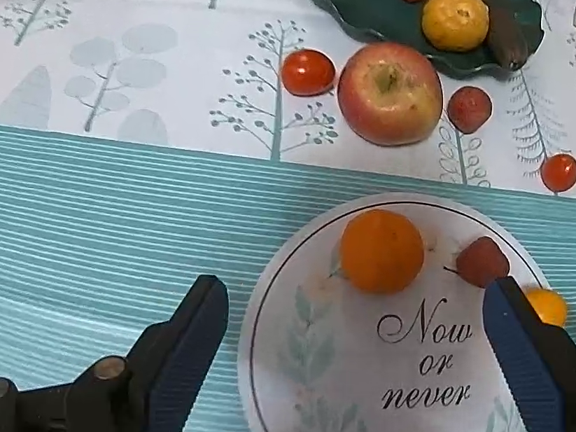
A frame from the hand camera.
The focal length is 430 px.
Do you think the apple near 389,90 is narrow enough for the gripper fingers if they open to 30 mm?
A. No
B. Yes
A
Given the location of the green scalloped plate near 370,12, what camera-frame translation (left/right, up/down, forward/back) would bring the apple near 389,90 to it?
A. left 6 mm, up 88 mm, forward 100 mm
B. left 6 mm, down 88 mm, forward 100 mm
A
